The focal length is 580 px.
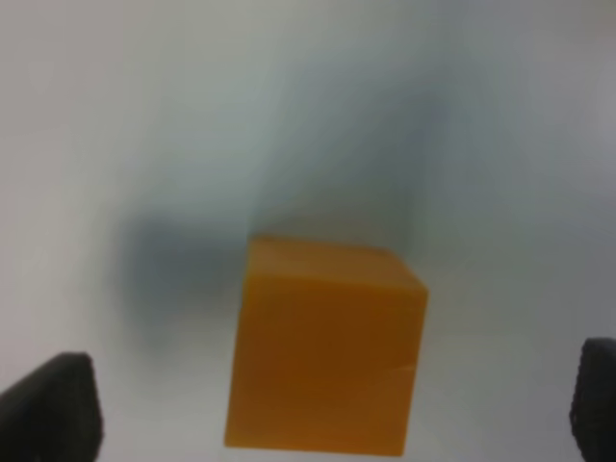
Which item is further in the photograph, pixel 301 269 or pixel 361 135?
pixel 361 135

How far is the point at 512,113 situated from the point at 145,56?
0.314 feet

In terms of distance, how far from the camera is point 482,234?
0.528 feet

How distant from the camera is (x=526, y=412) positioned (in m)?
0.170

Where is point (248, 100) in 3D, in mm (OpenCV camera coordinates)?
(-16, -34, 150)

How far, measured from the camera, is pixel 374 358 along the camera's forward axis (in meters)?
0.120

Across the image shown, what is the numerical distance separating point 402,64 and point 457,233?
47 millimetres

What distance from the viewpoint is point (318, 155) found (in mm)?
154

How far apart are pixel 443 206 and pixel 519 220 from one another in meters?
0.022

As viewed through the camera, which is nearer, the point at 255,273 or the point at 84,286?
the point at 255,273

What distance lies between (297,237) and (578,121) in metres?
0.081

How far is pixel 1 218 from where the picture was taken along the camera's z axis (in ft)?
0.488

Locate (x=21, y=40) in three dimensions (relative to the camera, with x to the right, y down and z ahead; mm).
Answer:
(-70, -46, 143)

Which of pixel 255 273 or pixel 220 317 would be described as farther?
pixel 220 317

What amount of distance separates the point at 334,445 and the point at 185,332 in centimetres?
5.5

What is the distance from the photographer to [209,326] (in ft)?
0.518

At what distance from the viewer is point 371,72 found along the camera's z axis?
0.152 metres

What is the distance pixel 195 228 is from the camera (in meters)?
0.154

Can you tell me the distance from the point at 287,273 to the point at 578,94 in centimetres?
9.7

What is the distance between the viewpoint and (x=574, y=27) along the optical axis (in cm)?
15.5

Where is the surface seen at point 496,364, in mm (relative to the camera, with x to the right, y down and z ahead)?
(53, 37, 167)
